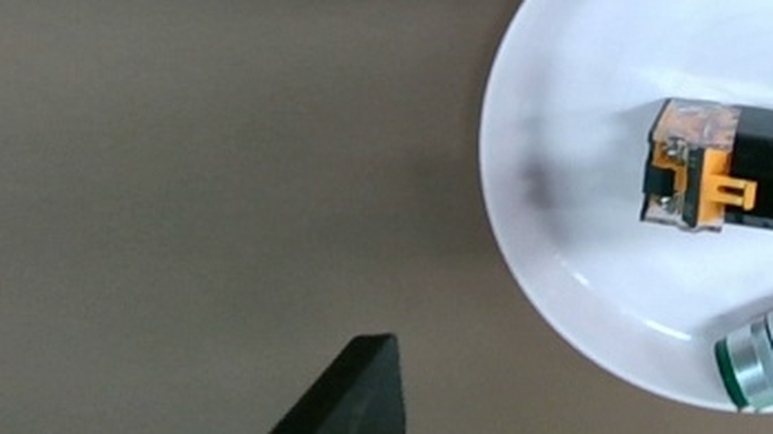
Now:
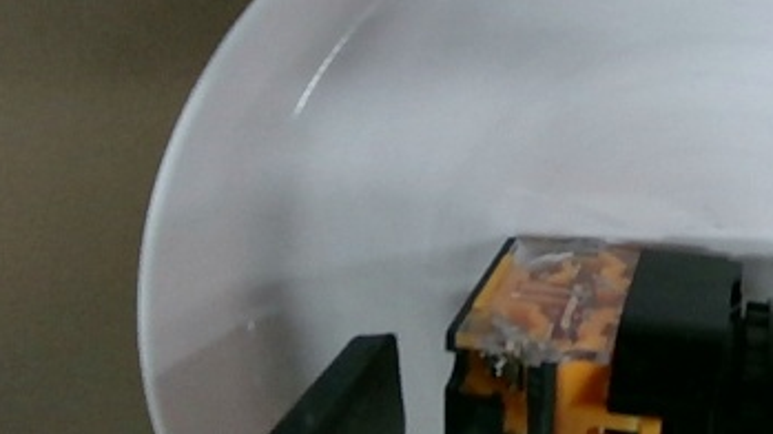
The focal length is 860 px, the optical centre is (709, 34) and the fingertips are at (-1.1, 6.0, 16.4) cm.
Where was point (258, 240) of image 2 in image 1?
[529, 92]
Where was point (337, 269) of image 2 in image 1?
[569, 111]
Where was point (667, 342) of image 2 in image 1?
[760, 145]
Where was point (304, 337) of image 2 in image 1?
[547, 150]
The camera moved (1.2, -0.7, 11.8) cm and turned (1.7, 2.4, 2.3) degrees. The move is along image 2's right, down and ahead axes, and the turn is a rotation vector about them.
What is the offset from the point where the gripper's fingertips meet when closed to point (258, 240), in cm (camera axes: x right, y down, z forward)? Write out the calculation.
In image 1: (529, 92)
Lens distortion: small
Corrected for the turn = (529, 92) rotated by (-1.7, -2.4, -2.3) degrees = (494, 126)
Shift in x = 494 - 258 = 236 px
Pixels from centre = 494 - 709 = -215 px
Depth = (focal length * move right - pixels from centre * move ahead) / shift = (860 * 1.2 - (-215) * 11.8) / 236 = (1032 - (-2537)) / 236 = 3569 / 236 = 15.1 cm
Right of the camera = (x - centre x) * depth / focal length = (258 - 709) * 15.1 / 860 = -7.9 cm
Down from the camera = (y - centre y) * depth / focal length = (240 - 34) * 15.1 / 860 = 3.6 cm
From the fingertips = (right, down, depth) - fingertips = (-7.9, 3.6, 15.1) - (-1.1, 6.0, 16.4) = (-6.8, -2.4, -1.3) cm
Would the fingertips close on that exact spot? no
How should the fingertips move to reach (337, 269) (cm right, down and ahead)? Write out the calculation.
In image 1: (569, 111)
Lens distortion: small
Corrected for the turn = (569, 111) rotated by (-1.7, -2.4, -2.3) degrees = (535, 144)
Shift in x = 535 - 337 = 198 px
Pixels from centre = 535 - 709 = -174 px
Depth = (focal length * move right - pixels from centre * move ahead) / shift = (860 * 1.2 - (-174) * 11.8) / 198 = (1032 - (-2053.2)) / 198 = 3085.2 / 198 = 15.6 cm
Right of the camera = (x - centre x) * depth / focal length = (337 - 709) * 15.6 / 860 = -6.7 cm
Down from the camera = (y - centre y) * depth / focal length = (269 - 34) * 15.6 / 860 = 4.3 cm
From the fingertips = (right, down, depth) - fingertips = (-6.7, 4.3, 15.6) - (-1.1, 6.0, 16.4) = (-5.6, -1.7, -0.8) cm
Would the fingertips close on that exact spot? no
